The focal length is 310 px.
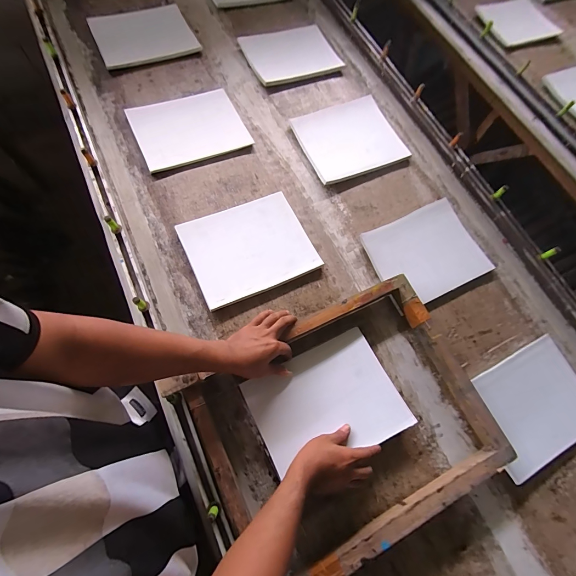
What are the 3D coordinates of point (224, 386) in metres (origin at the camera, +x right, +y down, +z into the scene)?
(-0.123, 0.191, 0.598)

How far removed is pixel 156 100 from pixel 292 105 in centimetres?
35.9

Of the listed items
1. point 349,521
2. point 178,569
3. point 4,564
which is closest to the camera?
point 4,564

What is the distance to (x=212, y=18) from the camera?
91.0 centimetres

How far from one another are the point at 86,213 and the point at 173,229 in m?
1.00

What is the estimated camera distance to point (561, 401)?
626 mm

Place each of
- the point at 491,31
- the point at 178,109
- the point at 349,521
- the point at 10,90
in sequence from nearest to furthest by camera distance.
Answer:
the point at 349,521 < the point at 178,109 < the point at 491,31 < the point at 10,90

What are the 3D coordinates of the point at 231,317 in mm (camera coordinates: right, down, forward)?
(-120, 62, 651)

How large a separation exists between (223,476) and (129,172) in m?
0.68

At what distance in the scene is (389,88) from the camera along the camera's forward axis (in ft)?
2.97

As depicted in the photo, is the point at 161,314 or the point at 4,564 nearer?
the point at 4,564

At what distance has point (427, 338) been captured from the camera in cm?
63.4

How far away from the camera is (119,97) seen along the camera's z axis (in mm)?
803

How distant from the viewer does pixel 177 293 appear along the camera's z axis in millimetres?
655

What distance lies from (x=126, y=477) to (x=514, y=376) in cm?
71.5

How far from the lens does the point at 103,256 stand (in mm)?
1488

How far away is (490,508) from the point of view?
0.57m

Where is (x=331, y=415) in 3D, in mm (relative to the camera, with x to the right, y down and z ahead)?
(81, 241, 585)

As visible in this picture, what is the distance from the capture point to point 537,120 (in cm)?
88.9

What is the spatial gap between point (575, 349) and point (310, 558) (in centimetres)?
69.5

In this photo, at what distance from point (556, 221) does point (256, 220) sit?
1280mm

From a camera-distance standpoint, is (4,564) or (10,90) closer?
(4,564)
